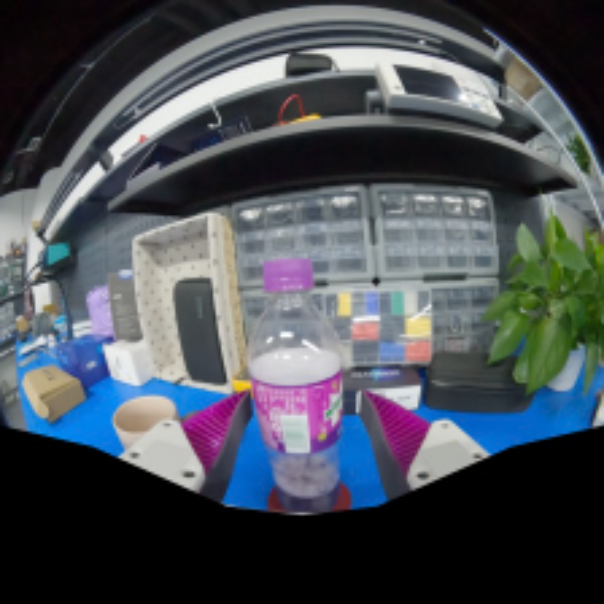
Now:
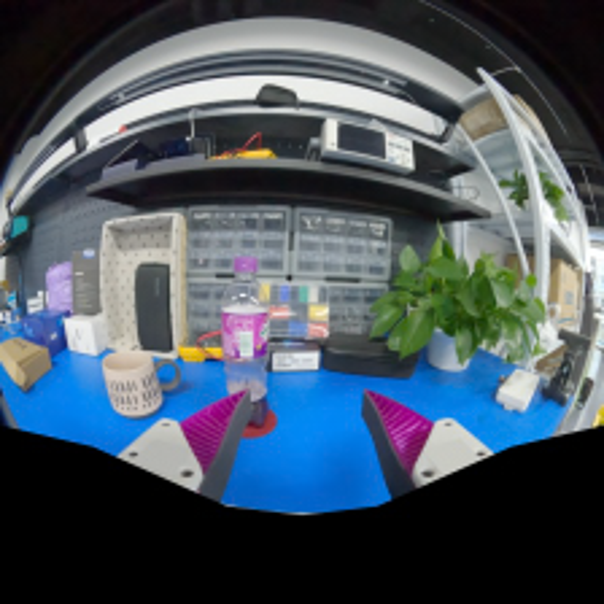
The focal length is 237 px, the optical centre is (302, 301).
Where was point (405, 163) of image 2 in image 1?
[491, 111]
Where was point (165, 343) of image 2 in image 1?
[217, 374]
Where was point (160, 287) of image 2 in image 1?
[203, 307]
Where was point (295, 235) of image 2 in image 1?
[376, 223]
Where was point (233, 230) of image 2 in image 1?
[293, 225]
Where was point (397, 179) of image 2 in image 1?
[488, 133]
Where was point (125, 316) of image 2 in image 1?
[174, 340]
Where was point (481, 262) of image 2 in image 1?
[590, 244]
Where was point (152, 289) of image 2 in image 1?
[194, 311]
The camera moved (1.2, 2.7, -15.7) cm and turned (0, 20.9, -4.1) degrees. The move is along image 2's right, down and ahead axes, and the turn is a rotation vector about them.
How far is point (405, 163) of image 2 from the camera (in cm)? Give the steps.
Same point in image 1: (491, 111)
Lens distortion: too large to triangulate
Depth by eye ≈ 41.5 cm
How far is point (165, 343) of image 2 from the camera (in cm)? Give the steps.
Same point in image 1: (217, 374)
Lens distortion: too large to triangulate
Depth by eye ≈ 50.3 cm
